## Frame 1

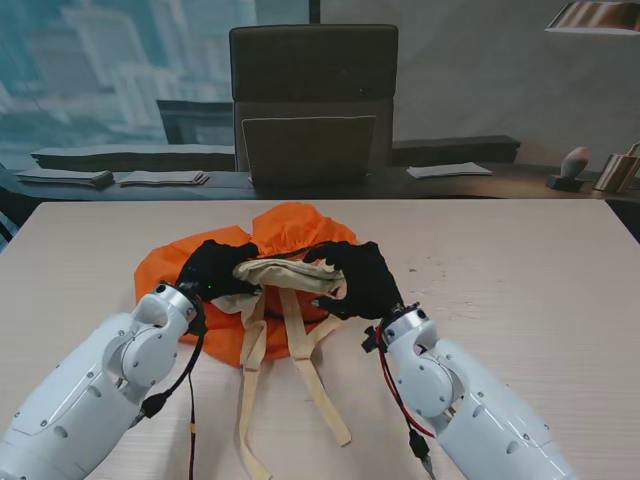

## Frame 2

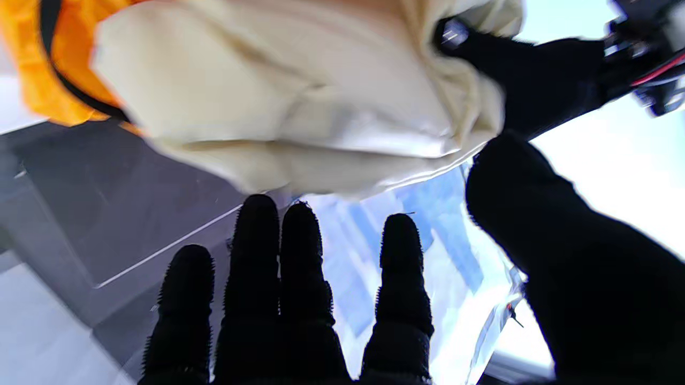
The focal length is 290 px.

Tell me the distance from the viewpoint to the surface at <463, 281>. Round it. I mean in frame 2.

0.88m

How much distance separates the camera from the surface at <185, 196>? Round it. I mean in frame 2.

0.48m

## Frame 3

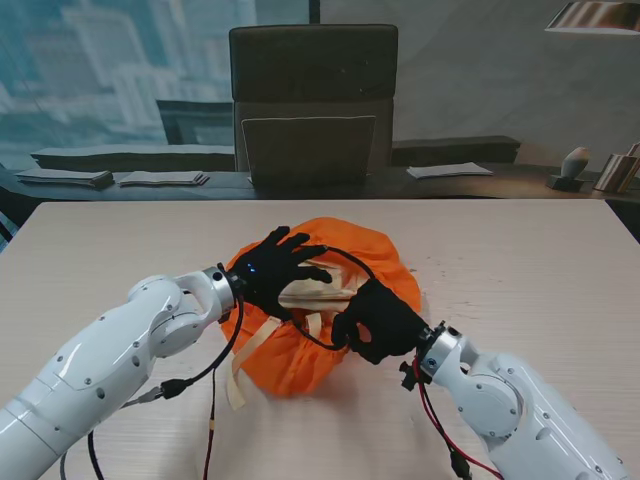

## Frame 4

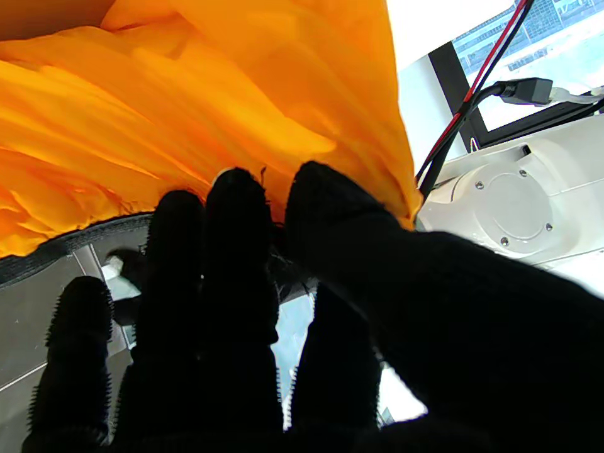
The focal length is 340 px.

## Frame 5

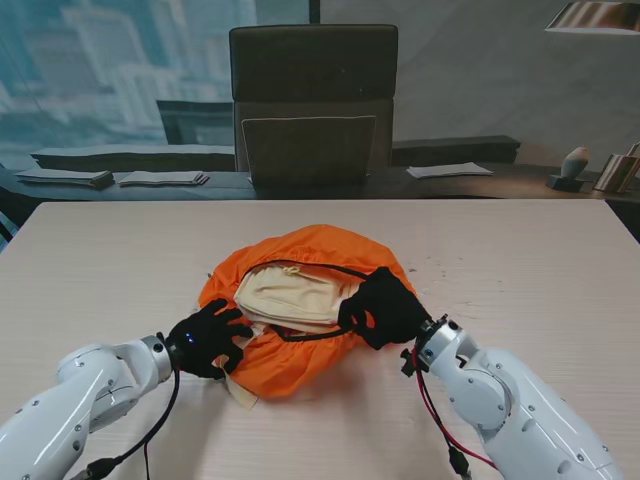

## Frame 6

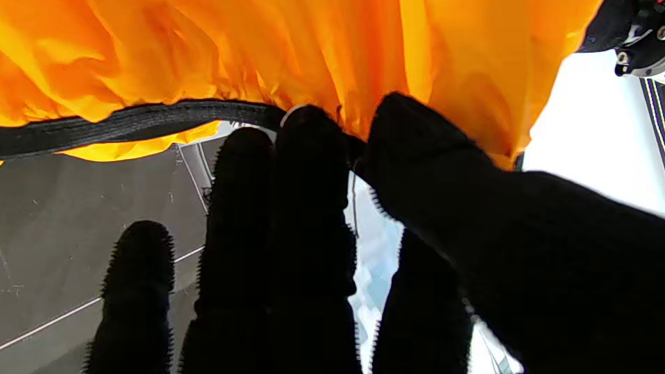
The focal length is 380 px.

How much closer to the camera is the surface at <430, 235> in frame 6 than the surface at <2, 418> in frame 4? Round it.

0.33m

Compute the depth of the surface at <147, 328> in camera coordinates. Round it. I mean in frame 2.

0.44m

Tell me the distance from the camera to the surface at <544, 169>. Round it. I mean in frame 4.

0.29m

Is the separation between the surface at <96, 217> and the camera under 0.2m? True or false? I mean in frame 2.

False

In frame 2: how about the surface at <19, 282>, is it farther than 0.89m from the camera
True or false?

False

